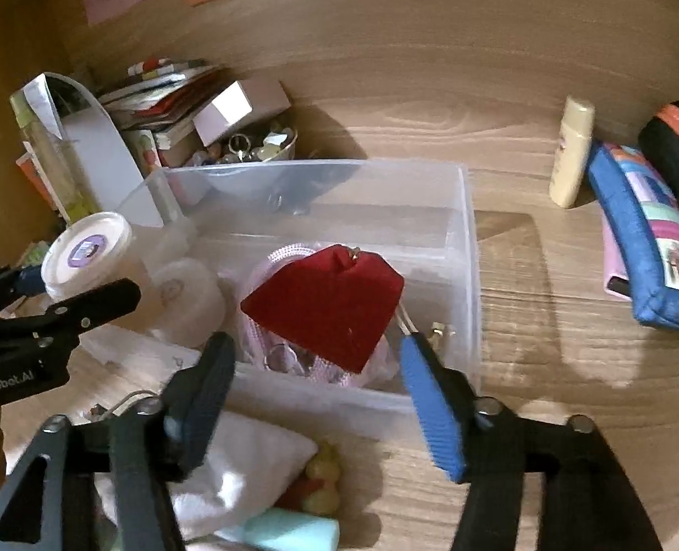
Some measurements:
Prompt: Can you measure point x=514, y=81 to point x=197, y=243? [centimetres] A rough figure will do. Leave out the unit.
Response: 34

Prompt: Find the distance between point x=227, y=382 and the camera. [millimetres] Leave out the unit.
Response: 98

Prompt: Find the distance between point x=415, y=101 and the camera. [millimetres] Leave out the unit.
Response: 290

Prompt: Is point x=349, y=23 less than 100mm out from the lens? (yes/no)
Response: no

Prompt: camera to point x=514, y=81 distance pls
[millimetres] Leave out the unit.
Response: 241

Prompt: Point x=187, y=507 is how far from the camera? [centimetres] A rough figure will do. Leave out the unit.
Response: 10

